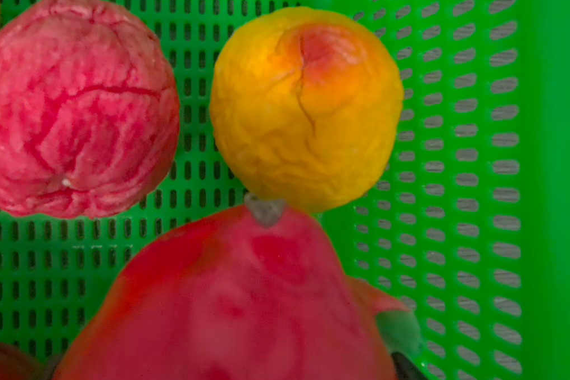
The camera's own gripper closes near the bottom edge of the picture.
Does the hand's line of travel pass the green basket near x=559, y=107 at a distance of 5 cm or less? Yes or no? no
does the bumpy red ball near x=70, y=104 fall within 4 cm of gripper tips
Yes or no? no
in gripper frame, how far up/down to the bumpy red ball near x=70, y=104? up by 5.5 cm
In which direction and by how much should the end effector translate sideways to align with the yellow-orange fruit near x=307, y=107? right by 2.0 cm
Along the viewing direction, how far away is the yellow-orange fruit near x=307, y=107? around 10.7 cm
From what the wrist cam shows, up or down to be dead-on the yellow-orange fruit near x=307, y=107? up
